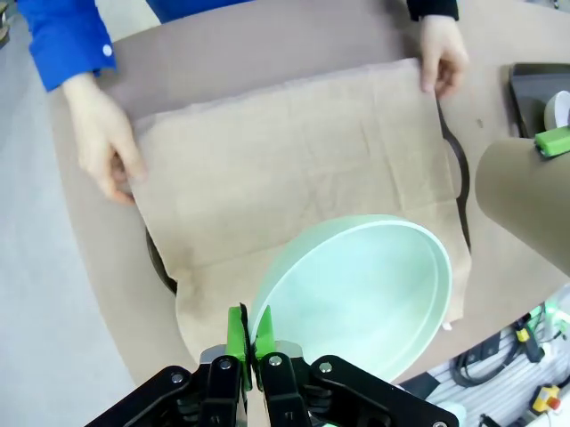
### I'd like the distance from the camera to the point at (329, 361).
Roughly 10.1 cm

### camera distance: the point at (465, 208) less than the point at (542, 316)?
Yep

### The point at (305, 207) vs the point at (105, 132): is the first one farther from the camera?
Yep

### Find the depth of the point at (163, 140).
Roughly 36.3 cm

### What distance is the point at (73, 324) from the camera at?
Roughly 123.6 cm

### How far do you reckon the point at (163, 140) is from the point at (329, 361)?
Roughly 33.6 cm

